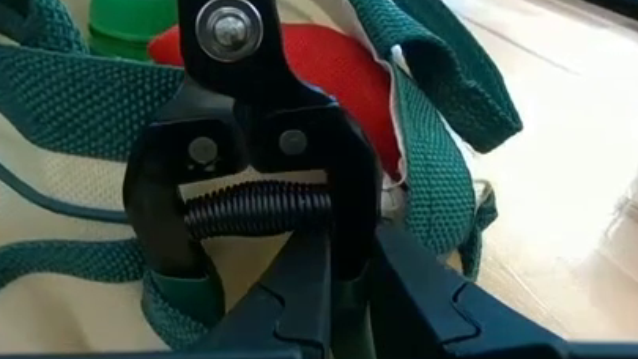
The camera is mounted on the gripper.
The camera sees the spot at (76, 5) at a depth of 186 millimeters.
From the camera, the spot at (52, 329) is more distant than the spot at (344, 18) by 64 millimeters.
The z-distance from the camera to the spot at (511, 178) is 289 millimeters.
Relative to the camera, the spot at (400, 63) sits at a depth of 132 millimeters.
